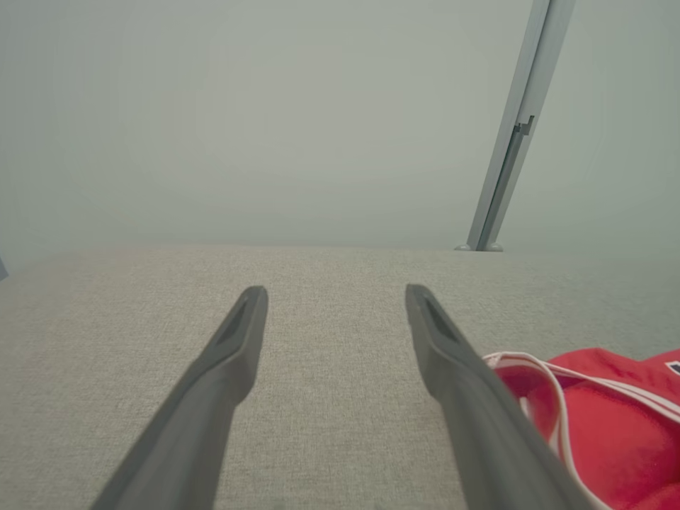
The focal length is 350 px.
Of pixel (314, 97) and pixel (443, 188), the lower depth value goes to pixel (314, 97).
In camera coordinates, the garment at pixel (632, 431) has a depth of 156 millimeters.
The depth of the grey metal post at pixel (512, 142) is 661 millimeters.
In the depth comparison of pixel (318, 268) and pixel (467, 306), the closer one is pixel (467, 306).
